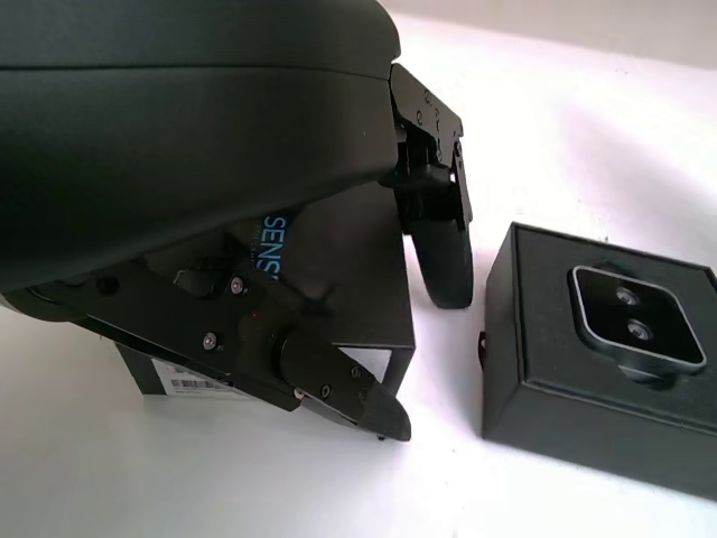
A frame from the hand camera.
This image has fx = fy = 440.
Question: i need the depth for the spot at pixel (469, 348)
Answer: about 0.173 m

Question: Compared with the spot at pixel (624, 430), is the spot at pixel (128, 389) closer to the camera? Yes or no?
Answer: no

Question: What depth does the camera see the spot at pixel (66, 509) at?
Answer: about 0.122 m

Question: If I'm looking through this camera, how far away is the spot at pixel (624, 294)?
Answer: about 0.149 m

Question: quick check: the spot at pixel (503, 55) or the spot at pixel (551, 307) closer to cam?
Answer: the spot at pixel (551, 307)

